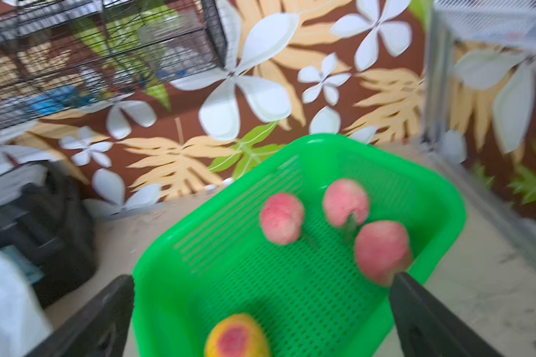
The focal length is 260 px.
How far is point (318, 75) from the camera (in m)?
0.503
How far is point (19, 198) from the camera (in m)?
0.394
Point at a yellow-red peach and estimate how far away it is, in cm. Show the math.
Pixel: (238, 344)
Edge pixels: (206, 342), (268, 342)
Span in the image = 268 - 206 = 62 px
Actual span ≈ 6.6 cm
Distance = focal length · actual span / span in the image = 260 · 6.6 / 62 = 27.7 cm
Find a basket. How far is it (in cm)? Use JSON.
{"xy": [332, 142], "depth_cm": 44.2}
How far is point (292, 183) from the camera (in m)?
0.464
